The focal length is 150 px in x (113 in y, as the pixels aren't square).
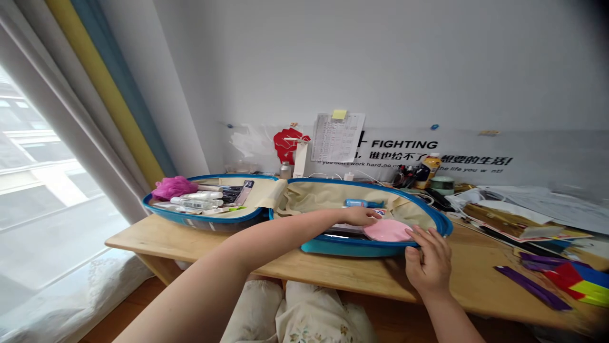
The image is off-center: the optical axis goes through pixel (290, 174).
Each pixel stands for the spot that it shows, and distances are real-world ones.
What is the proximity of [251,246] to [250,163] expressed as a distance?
0.765m

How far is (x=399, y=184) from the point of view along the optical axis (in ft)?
2.436

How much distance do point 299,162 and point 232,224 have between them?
523 mm

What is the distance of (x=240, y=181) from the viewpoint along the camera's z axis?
2.109ft

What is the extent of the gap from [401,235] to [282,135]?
0.694m

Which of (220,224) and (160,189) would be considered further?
(160,189)

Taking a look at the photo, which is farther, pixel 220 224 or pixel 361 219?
pixel 220 224

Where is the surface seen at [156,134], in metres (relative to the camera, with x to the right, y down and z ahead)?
(-0.589, -0.235, 0.658)

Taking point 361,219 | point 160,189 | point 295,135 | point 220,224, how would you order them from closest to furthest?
1. point 361,219
2. point 220,224
3. point 160,189
4. point 295,135

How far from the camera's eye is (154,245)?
39.1 centimetres

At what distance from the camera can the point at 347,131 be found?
0.708 m

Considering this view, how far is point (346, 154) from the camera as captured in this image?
77.6cm

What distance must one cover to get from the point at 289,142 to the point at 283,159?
125 millimetres

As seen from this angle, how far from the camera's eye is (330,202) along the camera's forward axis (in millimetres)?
577

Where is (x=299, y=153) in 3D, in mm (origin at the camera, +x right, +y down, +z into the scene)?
(47, -143, 777)

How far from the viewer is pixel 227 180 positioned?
0.652 meters

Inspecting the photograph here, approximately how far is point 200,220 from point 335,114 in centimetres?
71.8

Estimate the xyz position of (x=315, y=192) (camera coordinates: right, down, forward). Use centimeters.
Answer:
(9.6, 9.5, 59.2)

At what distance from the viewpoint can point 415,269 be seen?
0.265 meters

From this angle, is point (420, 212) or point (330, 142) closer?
point (420, 212)

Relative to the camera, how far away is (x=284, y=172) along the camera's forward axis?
822mm

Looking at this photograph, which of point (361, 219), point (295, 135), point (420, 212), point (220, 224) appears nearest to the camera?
point (361, 219)

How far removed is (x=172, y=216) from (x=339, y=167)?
760 mm
